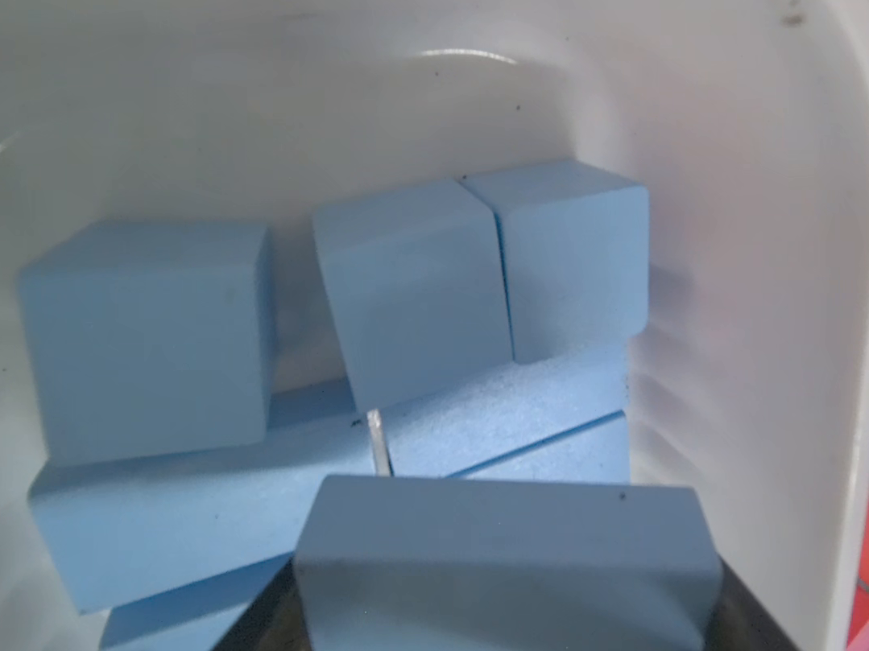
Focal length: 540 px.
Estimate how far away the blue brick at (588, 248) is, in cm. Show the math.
True size ≈ 2.8 cm
Edge pixels: (503, 268), (648, 235)
Size in pixels = √((648 − 503)² + (268 − 235)²) = 149 px
Distance = focal length × true size ÷ size in pixels = 540 × 2.8 ÷ 149 = 10.1 cm
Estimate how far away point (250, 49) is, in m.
0.094
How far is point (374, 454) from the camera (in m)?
0.107
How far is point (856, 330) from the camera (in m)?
0.095
